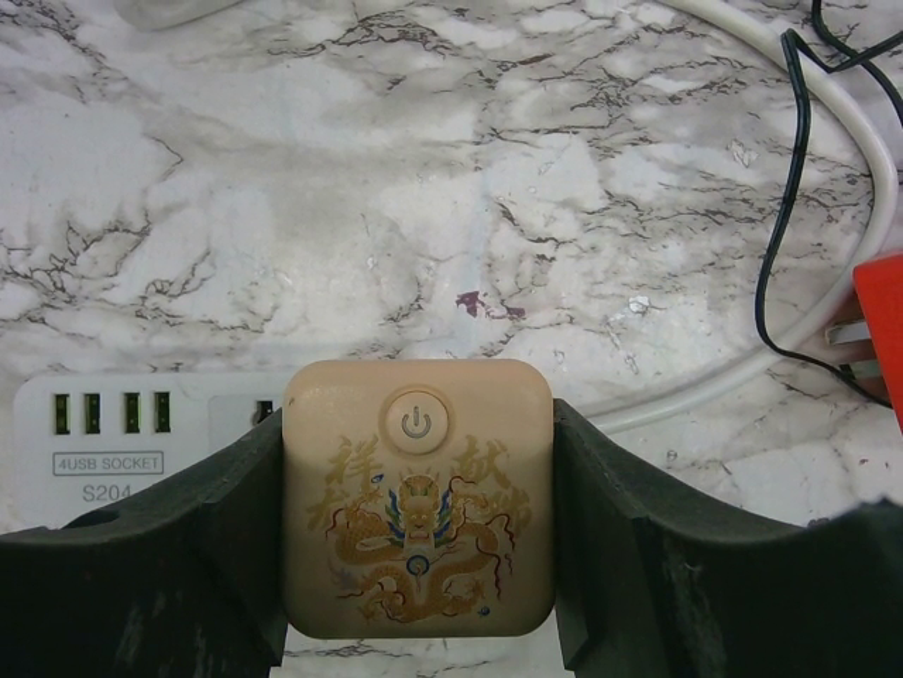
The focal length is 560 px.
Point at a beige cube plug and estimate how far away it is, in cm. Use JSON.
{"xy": [418, 500], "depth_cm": 11.1}
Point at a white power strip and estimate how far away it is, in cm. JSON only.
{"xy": [99, 437], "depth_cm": 19.9}
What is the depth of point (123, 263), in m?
0.201
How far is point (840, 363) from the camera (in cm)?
20.2
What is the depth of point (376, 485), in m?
0.111
